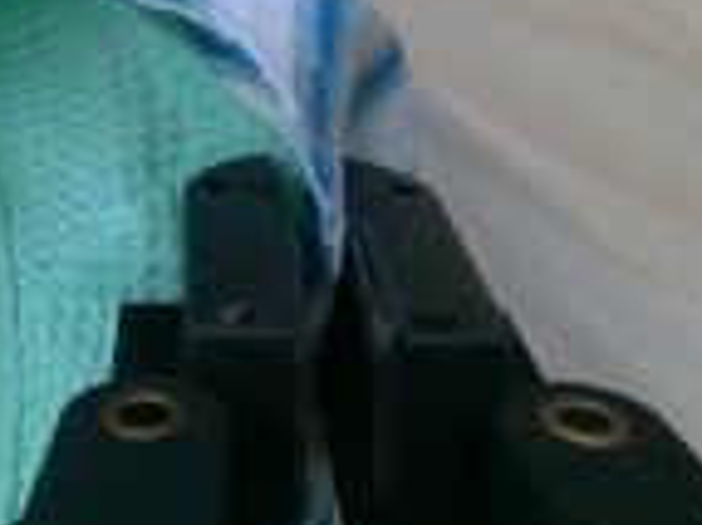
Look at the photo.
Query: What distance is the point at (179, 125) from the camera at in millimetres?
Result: Roughly 96 mm.
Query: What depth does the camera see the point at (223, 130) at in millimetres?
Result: Maybe 96 mm.
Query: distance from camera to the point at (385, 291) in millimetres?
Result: Approximately 79 mm.
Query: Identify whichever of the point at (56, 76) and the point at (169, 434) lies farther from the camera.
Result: The point at (56, 76) is the farther one.
